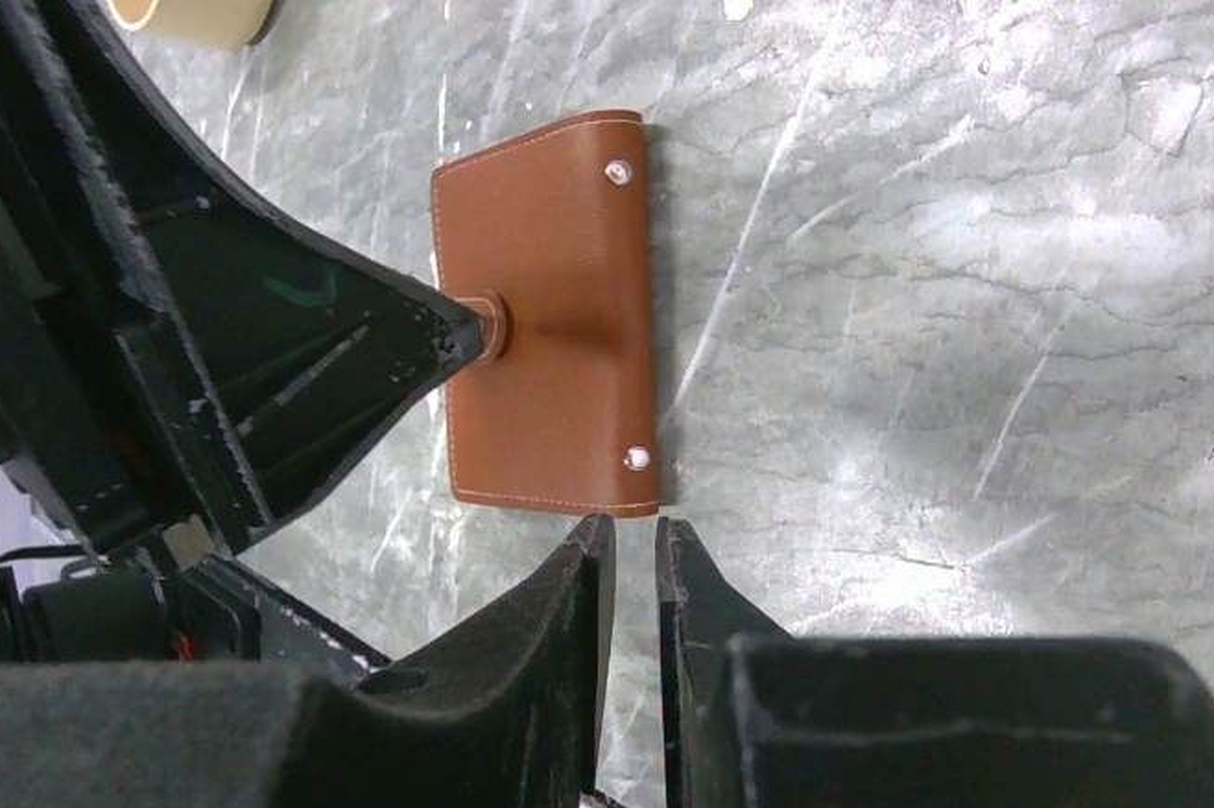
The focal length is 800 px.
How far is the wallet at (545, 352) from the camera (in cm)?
21.9
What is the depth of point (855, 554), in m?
0.185
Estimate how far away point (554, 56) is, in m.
0.230
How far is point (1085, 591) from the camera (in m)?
0.154
